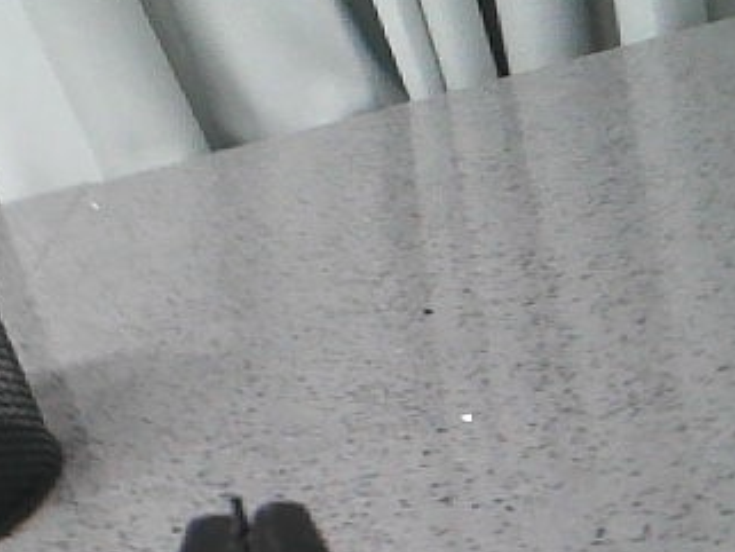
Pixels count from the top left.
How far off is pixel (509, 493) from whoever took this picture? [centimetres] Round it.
around 27 centimeters
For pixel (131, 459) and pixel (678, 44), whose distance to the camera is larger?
pixel (678, 44)
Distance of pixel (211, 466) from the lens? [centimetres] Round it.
around 31 centimeters
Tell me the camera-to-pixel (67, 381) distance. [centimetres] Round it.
around 39 centimeters
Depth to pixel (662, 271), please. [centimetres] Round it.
around 36 centimeters
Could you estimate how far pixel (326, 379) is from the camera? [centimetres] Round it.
around 35 centimeters
